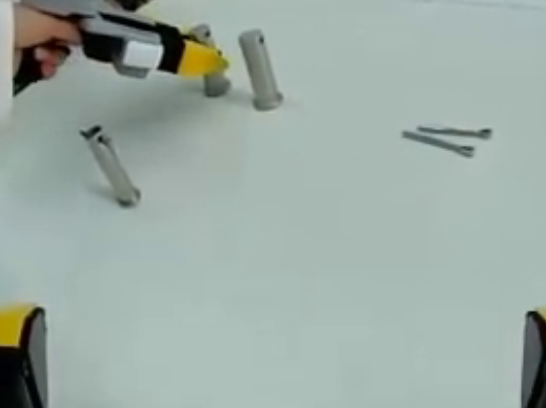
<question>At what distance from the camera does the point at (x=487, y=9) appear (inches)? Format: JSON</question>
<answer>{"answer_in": 15.9}</answer>
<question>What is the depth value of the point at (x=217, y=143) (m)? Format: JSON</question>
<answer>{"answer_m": 0.336}</answer>
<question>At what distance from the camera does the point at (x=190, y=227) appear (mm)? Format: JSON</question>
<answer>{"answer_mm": 277}</answer>
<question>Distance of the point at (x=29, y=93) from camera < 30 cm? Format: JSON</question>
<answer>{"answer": false}</answer>
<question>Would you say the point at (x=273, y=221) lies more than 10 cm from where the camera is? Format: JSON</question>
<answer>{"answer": true}</answer>
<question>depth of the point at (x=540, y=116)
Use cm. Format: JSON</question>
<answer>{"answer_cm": 27.0}</answer>
